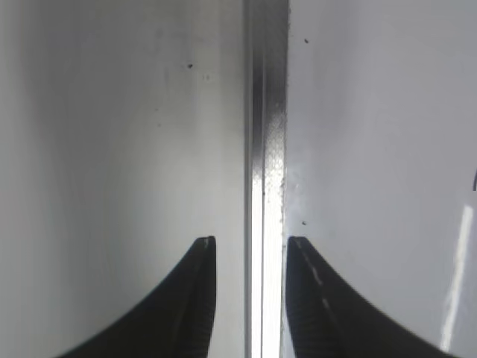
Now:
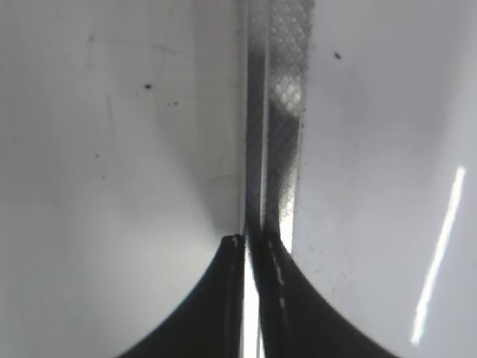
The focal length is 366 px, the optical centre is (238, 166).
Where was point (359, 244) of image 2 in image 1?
[327, 174]
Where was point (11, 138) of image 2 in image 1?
[106, 98]
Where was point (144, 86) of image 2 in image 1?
[188, 65]
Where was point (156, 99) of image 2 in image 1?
[195, 73]
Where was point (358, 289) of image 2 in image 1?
[330, 210]
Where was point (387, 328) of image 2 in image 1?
[353, 245]
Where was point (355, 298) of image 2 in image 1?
[328, 218]
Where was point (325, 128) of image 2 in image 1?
[299, 91]
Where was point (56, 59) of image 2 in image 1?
[138, 48]
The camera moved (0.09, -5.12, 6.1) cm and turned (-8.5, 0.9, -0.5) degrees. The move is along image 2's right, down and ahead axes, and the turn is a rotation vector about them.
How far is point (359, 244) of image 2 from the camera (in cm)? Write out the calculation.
In image 1: (327, 174)
Lens distortion: small
Corrected for the turn = (327, 174) rotated by (8.5, -0.9, 0.5) degrees = (322, 120)
Disparity in y = 120 - 244 = -124 px
Pixels from centre = 120 - 166 = -46 px
Depth = (focal length * move down - pixels from centre * move ahead) / disparity = (366 * (-5.12) - (-46) * 6.1) / (-124) = (-1873.92 - (-280.6)) / (-124) = -1593.32 / (-124) = 12.8 cm
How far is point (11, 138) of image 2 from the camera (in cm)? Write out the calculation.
In image 1: (106, 98)
Lens distortion: small
Corrected for the turn = (106, 98) rotated by (8.5, -0.9, 0.5) degrees = (95, 38)
Disparity in y = 38 - 138 = -100 px
Pixels from centre = 38 - 166 = -128 px
Depth = (focal length * move down - pixels from centre * move ahead) / disparity = (366 * (-5.12) - (-128) * 6.1) / (-100) = (-1873.92 - (-780.8)) / (-100) = -1093.12 / (-100) = 10.9 cm
